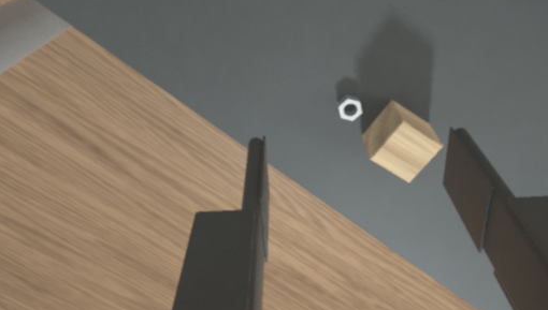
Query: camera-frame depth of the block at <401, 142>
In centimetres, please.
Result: approximately 33.6 cm
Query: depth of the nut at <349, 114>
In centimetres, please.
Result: approximately 36.2 cm
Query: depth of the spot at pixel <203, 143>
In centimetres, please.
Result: approximately 125.6 cm
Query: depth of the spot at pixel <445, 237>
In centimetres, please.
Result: approximately 42.5 cm
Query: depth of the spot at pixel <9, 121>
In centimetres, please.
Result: approximately 123.0 cm
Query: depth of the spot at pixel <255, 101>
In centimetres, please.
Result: approximately 36.2 cm
